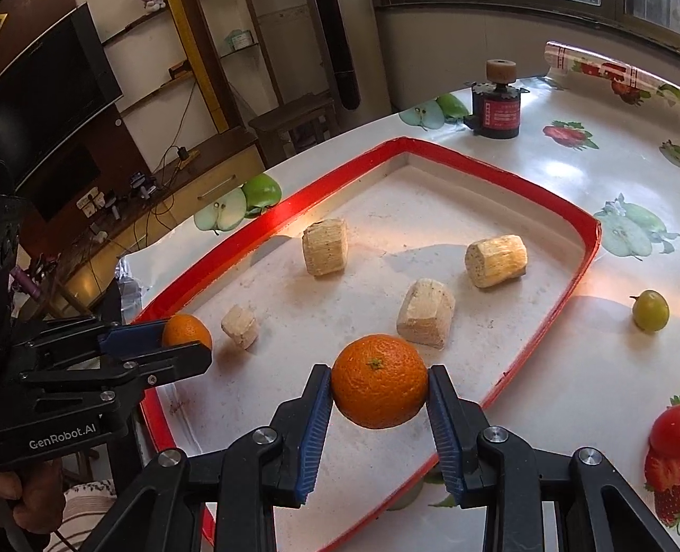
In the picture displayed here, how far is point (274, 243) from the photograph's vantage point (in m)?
0.27

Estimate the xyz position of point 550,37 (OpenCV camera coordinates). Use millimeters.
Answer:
(816, -1008, 851)

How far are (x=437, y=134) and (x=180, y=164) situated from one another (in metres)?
1.75

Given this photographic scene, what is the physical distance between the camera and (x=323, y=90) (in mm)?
1917

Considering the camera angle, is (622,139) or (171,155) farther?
(171,155)

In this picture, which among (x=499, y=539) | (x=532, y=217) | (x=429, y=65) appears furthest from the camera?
(x=429, y=65)

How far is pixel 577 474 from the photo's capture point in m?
0.05

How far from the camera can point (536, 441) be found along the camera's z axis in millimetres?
127

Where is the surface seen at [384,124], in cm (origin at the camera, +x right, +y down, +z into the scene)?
(4.8, -17.5, 34.5)

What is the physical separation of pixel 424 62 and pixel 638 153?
5.579ft

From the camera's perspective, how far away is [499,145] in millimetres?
308

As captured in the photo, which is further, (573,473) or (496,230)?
(496,230)

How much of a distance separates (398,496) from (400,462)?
33 mm

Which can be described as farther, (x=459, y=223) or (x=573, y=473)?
(x=459, y=223)

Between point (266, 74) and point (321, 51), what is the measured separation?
353 millimetres

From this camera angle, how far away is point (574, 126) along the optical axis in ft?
1.03

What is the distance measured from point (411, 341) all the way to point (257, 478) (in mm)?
132

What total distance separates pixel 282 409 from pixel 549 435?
135mm

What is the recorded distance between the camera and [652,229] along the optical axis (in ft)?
0.60

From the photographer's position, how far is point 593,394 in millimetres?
131

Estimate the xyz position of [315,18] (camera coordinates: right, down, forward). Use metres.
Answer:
(-0.187, -1.464, 1.421)

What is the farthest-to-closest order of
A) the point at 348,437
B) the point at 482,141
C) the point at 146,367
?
the point at 482,141 > the point at 348,437 > the point at 146,367

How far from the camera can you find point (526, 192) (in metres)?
0.21
